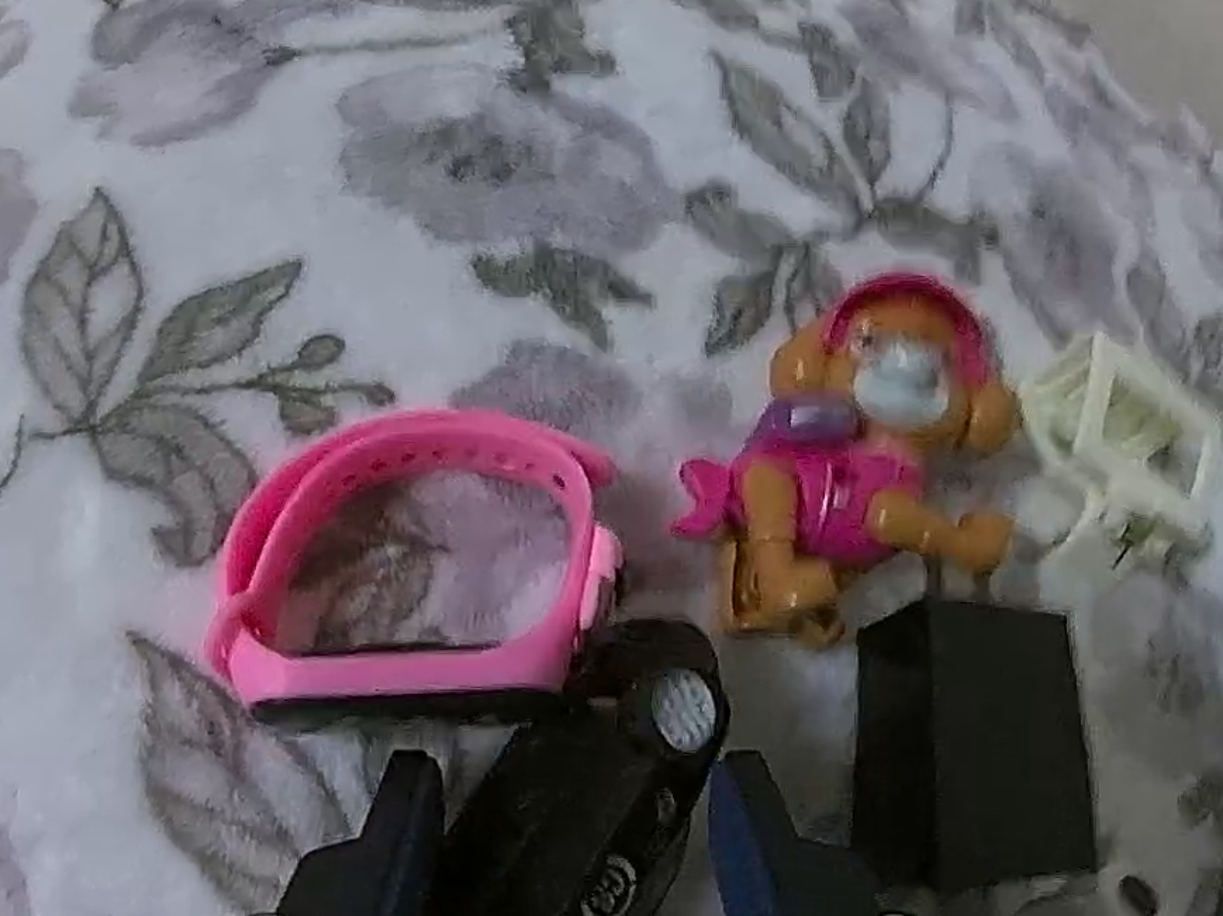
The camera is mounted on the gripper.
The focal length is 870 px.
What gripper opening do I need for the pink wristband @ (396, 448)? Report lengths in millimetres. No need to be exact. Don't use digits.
Sixty-two millimetres
